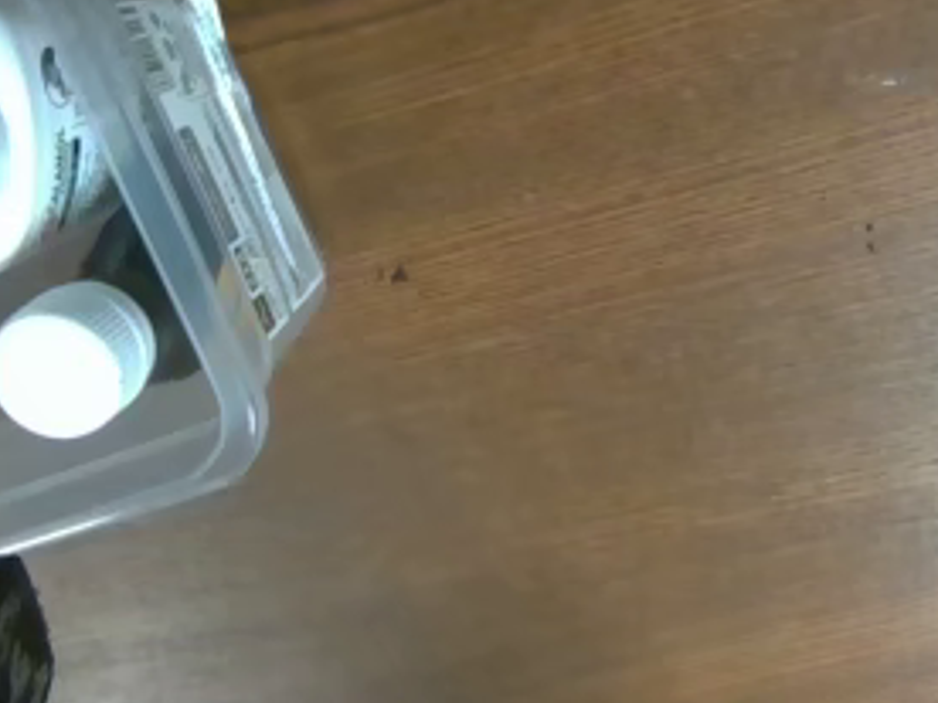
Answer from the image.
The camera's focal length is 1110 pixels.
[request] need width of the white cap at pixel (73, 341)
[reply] 3.5 cm.
